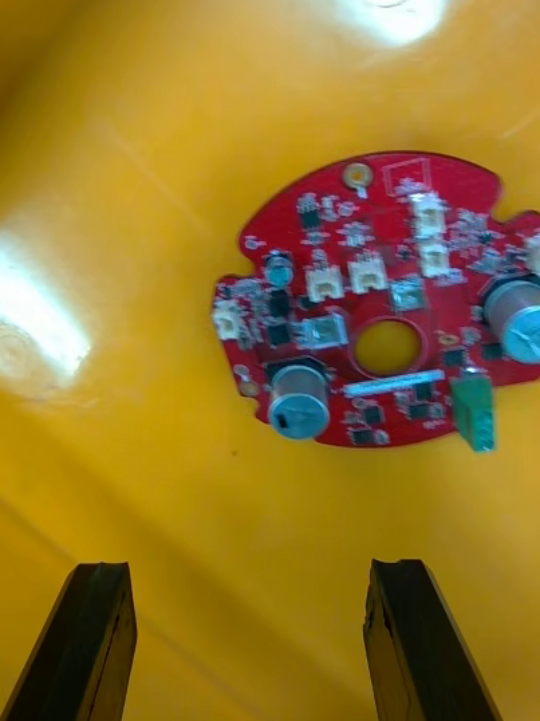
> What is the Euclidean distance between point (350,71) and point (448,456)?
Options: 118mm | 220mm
118mm
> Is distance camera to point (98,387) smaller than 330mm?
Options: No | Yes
Yes
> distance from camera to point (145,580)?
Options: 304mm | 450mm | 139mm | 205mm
205mm
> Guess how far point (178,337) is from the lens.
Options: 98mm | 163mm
163mm
